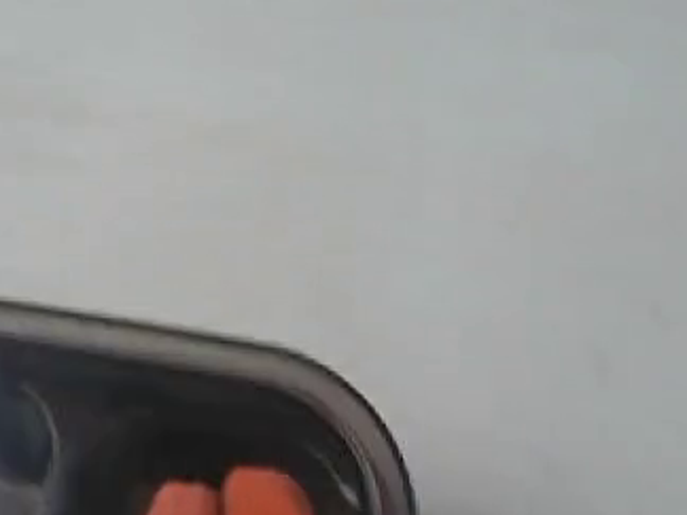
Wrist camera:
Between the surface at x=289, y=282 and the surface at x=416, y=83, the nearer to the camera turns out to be the surface at x=289, y=282.
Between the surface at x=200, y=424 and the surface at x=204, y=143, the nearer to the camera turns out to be the surface at x=200, y=424.
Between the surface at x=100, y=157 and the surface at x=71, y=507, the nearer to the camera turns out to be the surface at x=71, y=507.
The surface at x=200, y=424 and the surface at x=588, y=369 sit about 14.5 centimeters from each other.
